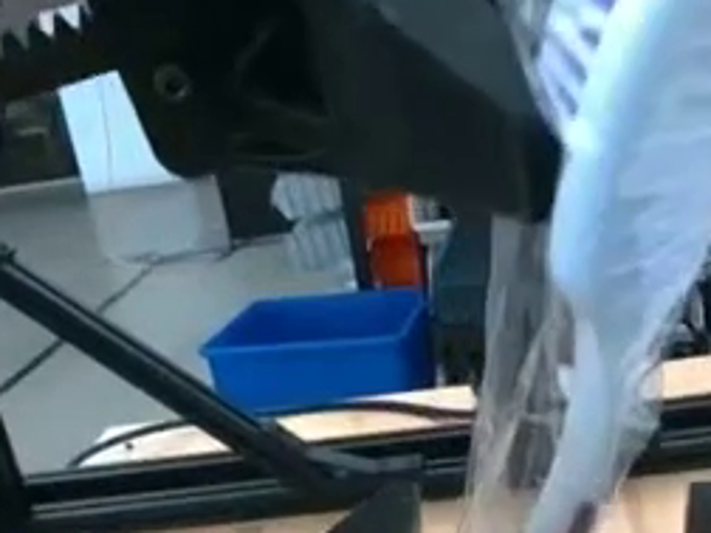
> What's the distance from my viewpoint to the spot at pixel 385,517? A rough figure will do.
Roughly 9 centimetres.
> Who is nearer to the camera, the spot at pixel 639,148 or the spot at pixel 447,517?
The spot at pixel 639,148.
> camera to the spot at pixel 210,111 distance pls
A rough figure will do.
Roughly 14 centimetres.
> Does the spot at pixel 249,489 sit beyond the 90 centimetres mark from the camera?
No.
